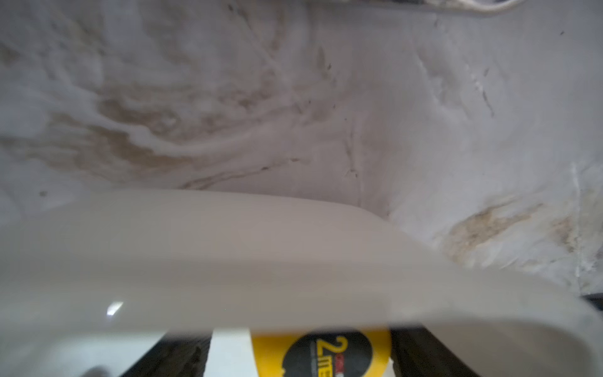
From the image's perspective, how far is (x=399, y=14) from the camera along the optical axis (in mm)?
73

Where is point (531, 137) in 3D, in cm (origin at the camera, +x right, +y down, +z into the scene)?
(10.9, -2.6, 9.8)

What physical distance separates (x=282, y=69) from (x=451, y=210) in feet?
0.323

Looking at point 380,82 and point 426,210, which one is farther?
point 426,210

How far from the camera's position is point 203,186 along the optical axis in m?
0.079

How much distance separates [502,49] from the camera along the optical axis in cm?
8.3

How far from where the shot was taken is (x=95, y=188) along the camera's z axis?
0.073 metres

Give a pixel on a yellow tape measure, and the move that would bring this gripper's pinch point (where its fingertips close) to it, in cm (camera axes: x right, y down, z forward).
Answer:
(322, 354), offset (0.8, 0.0, -2.3)

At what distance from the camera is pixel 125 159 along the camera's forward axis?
72 mm

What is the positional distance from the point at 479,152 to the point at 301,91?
0.281 ft

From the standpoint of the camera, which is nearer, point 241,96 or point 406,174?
point 241,96

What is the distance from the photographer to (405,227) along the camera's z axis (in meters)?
0.102

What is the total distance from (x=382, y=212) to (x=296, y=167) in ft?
0.149

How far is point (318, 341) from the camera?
72 mm

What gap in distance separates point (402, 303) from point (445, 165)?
7.0cm

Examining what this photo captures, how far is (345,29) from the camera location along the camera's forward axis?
0.234 feet

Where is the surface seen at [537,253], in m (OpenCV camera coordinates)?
(0.142, 0.031, 0.125)
